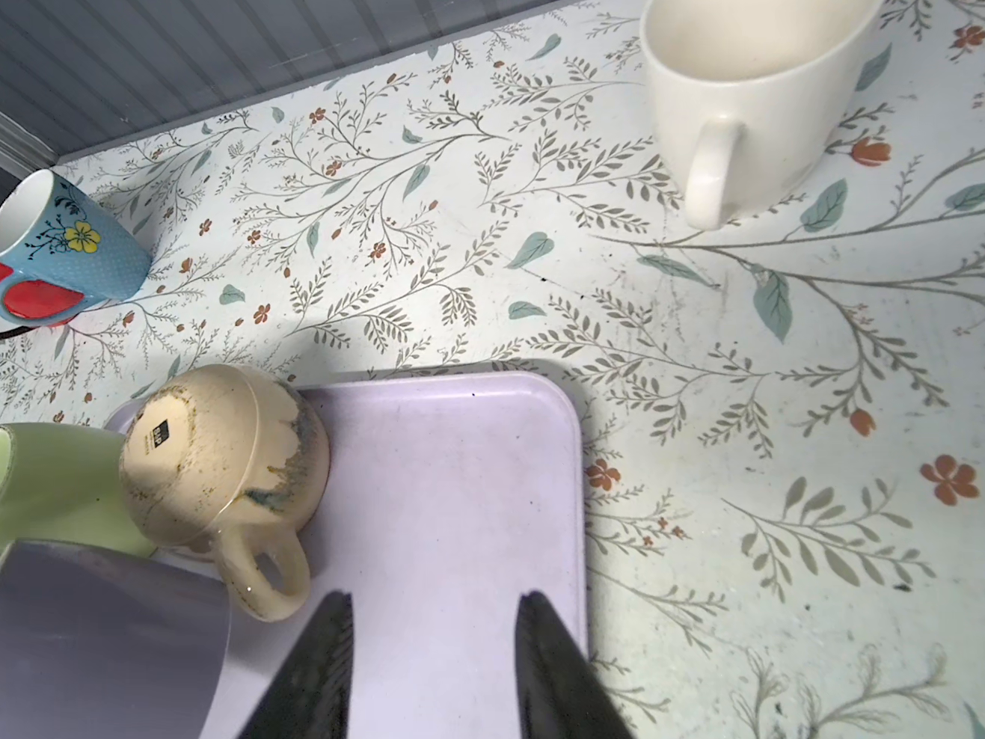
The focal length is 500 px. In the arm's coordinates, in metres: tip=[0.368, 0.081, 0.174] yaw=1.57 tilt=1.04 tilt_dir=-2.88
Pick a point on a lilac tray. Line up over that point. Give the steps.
Lilac tray: pixel (443, 527)
Going straight down, the gripper lands at: (579, 626)
Gap right in the image ≈ -0.064 m
Gap up in the image ≈ 0.044 m
Image right, in the arm's axes = (cos(yaw), sin(yaw)) = (cos(1.57), sin(1.57)) = (0.001, 1.000)
Image up, in the arm's axes = (-sin(yaw), cos(yaw)) = (-1.000, 0.001)
Move = gap right × image right + gap up × image up = -0.064 × (0.001, 1.000) + 0.044 × (-1.000, 0.001) = (-0.044, -0.064) m
New position = tip + move = (0.368, 0.081) + (-0.044, -0.064) = (0.324, 0.017) m
Length of the move = √((-0.044)² + (-0.064)²) = 0.078 m
Lined up before the move (within 0.02 m)? 0.078 ≥ 0.02, so no
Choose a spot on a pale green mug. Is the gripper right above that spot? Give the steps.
Pale green mug: pixel (39, 484)
Going straight down, the gripper lands at: (579, 626)
Gap right in the image ≈ -0.276 m
Gap up in the image ≈ 0.070 m
Image right, in the arm's axes = (cos(yaw), sin(yaw)) = (cos(1.57), sin(1.57)) = (0.001, 1.000)
Image up, in the arm's axes = (-sin(yaw), cos(yaw)) = (-1.000, 0.001)
Move = gap right × image right + gap up × image up = -0.276 × (0.001, 1.000) + 0.070 × (-1.000, 0.001) = (-0.070, -0.276) m
New position = tip + move = (0.368, 0.081) + (-0.070, -0.276) = (0.298, -0.195) m
Length of the move = √((-0.070)² + (-0.276)²) = 0.285 m
Lined up (within 0.02 m)? 0.285 ≥ 0.02, so no
